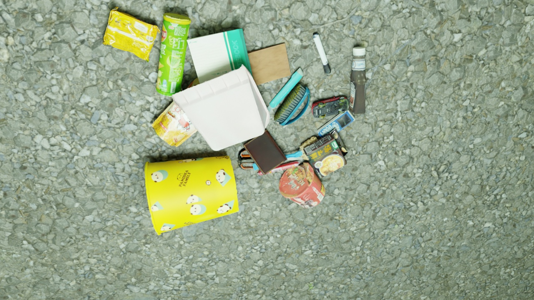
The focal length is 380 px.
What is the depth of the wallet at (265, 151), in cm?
123.9
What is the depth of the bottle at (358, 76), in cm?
114.6
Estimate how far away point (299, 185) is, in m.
1.250
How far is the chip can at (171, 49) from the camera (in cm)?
103.8
